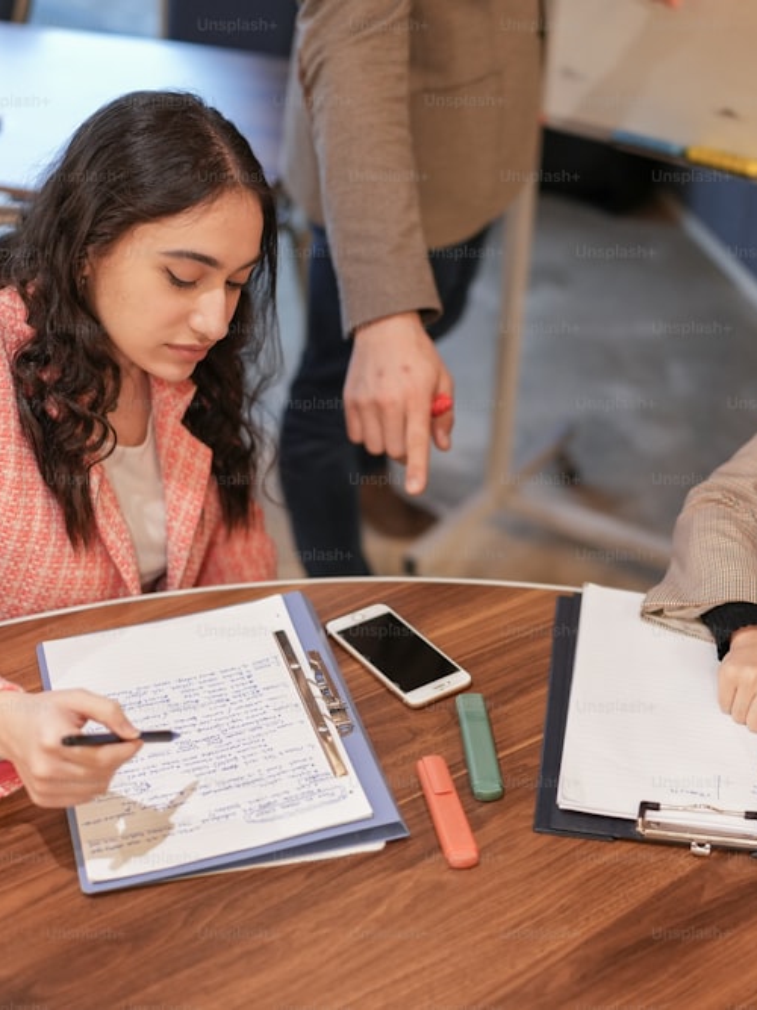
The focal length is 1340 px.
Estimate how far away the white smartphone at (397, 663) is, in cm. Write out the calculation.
Opposite edges: (346, 614), (447, 698)
Real span parallel to the image plane: about 12.2 cm
Span in the image = sqrt((447 - 346)^2 + (698 - 614)^2) = 131 px
Depth = focal length * real span / span in the image = 1340 * 12.2 / 131 = 124.8 cm
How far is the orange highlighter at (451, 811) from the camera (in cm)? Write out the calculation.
Opposite edges: (428, 755), (466, 869)
Real span parallel to the image plane: about 9.6 cm
Span in the image = sqrt((466 - 428)^2 + (869 - 755)^2) = 120 px
Depth = focal length * real span / span in the image = 1340 * 9.6 / 120 = 107.2 cm
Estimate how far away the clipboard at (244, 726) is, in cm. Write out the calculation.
Opposite edges: (68, 824), (380, 765)
Real span parallel to the image plane: about 25.5 cm
Span in the image = sqrt((380 - 68)^2 + (824 - 765)^2) = 318 px
Depth = focal length * real span / span in the image = 1340 * 25.5 / 318 = 107.5 cm
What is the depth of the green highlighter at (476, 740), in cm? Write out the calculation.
Opposite edges: (467, 691), (491, 802)
Real span parallel to the image plane: about 9.6 cm
Span in the image = sqrt((491 - 467)^2 + (802 - 691)^2) = 114 px
Depth = focal length * real span / span in the image = 1340 * 9.6 / 114 = 112.8 cm
